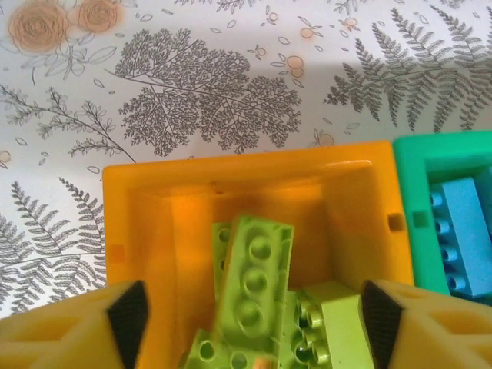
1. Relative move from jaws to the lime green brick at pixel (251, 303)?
From the current fingertip position, the lime green brick at pixel (251, 303) is reached by moving 0.0 cm left, 4.5 cm down and 3.8 cm forward.
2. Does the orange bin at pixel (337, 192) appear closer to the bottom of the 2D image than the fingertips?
No.
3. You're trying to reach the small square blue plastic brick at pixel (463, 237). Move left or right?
From the hand's current position, the small square blue plastic brick at pixel (463, 237) is to the right.
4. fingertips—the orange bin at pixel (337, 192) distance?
The orange bin sits 9.3 cm from the gripper's fingertips.
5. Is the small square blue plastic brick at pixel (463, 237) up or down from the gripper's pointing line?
In gripper coordinates, pointing straight at the small square blue plastic brick at pixel (463, 237) requires the gripper to move down.
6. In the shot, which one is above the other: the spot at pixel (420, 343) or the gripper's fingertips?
In the shot, the gripper's fingertips are above the spot at pixel (420, 343).
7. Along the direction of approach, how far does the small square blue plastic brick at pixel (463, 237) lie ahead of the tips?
Moving straight along its axis, the tool tip reaches the level of the small square blue plastic brick at pixel (463, 237) after 6.7 cm.
